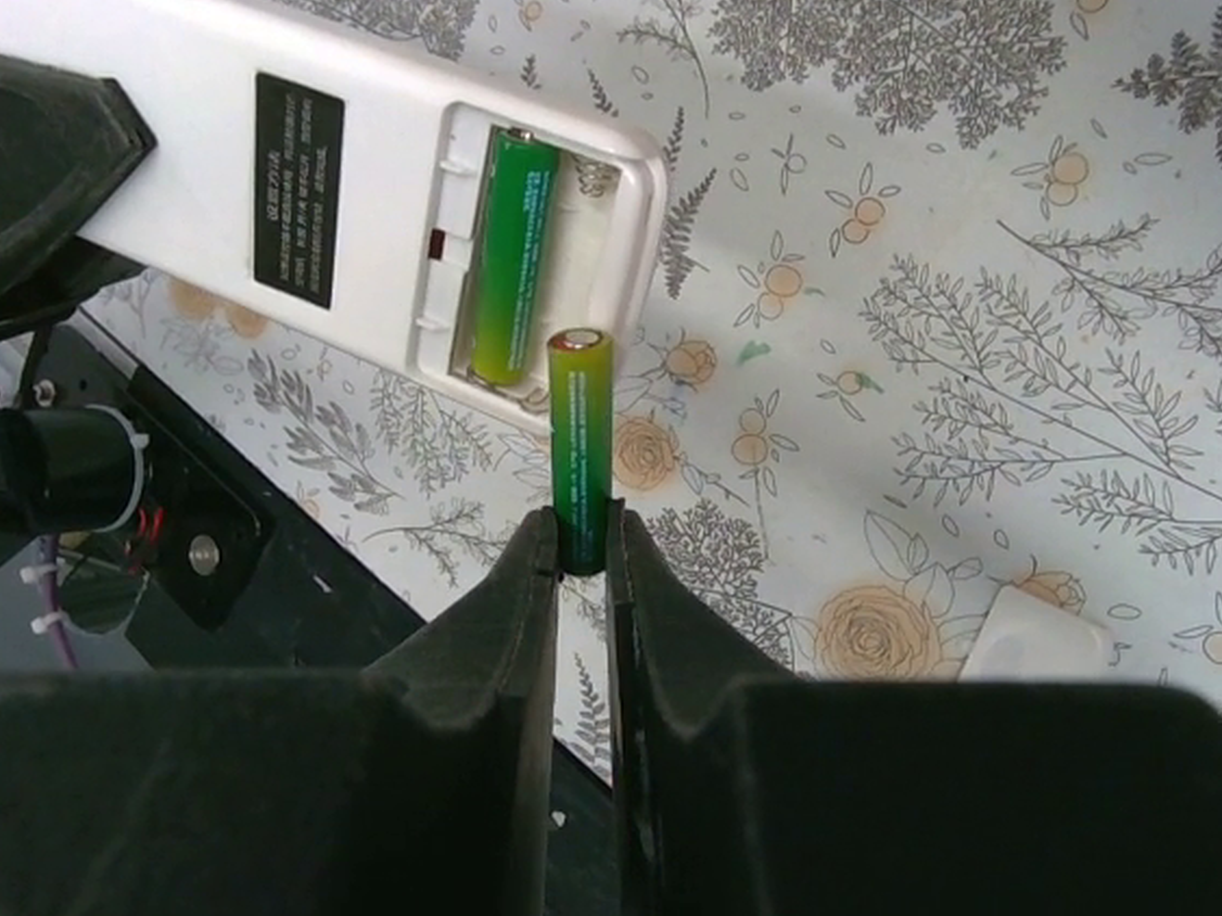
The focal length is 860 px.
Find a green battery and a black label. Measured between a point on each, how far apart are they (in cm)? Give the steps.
Green battery: at (580, 354), depth ~ 13.3 cm
Black label: at (300, 118), depth ~ 13.6 cm
Gap in the image plane ~ 5.9 cm
Depth gap = 13.6 - 13.3 = 0.3 cm
Straight-line distance = sqrt(gap in the image plane**2 + depth gap**2) = sqrt(5.9**2 + 0.3**2) = 5.9 cm
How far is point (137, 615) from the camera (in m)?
0.445
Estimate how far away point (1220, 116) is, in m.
0.247
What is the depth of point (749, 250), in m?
0.307
